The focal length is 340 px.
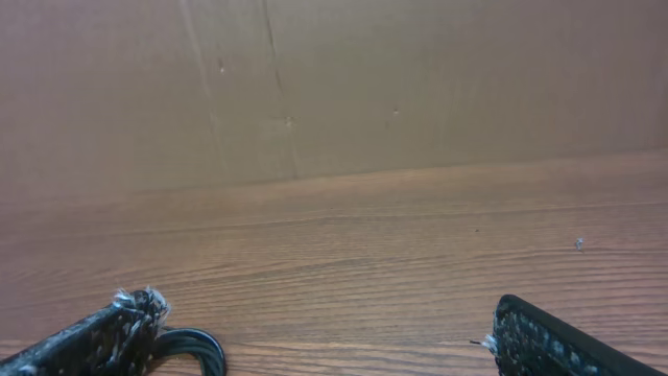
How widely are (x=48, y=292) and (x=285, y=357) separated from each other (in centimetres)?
36.2

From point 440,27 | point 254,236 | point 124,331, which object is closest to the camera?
point 124,331

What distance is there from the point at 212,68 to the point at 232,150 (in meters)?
0.153

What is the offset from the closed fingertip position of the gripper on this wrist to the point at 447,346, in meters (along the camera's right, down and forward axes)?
(0.099, 0.101, 0.191)

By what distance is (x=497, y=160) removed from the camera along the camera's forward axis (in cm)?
60.0

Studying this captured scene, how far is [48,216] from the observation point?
26.75 inches

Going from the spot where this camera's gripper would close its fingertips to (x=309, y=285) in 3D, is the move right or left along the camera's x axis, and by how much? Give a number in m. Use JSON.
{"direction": "left", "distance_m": 0.024}

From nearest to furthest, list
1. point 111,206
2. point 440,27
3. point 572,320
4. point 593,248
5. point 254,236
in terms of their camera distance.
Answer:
point 572,320 → point 593,248 → point 254,236 → point 440,27 → point 111,206

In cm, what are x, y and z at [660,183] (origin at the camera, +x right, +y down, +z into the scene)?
(44.9, -0.4, 45.7)

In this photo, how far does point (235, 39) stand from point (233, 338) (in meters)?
0.468

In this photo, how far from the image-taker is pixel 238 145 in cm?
64.8

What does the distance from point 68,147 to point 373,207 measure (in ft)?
2.113

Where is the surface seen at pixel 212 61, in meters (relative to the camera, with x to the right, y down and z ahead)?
(-0.206, -0.218, 0.588)

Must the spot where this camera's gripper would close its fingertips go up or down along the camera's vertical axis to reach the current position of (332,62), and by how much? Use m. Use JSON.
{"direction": "up", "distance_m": 0.242}

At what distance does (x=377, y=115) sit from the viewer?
593 mm

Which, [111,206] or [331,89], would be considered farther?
[111,206]

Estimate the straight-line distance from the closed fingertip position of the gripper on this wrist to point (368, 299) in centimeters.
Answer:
26.8

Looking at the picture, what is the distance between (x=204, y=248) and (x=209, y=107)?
27.7cm

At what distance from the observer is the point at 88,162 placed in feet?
2.313

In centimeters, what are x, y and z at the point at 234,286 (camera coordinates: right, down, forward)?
(-11.4, 11.8, 39.8)

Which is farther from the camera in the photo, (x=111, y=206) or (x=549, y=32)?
(x=111, y=206)

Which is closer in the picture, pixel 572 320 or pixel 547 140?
pixel 572 320

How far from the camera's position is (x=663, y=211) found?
0.403m

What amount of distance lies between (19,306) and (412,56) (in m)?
0.650

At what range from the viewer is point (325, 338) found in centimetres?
31.1

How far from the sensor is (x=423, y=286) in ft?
1.156

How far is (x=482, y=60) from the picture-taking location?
536 millimetres
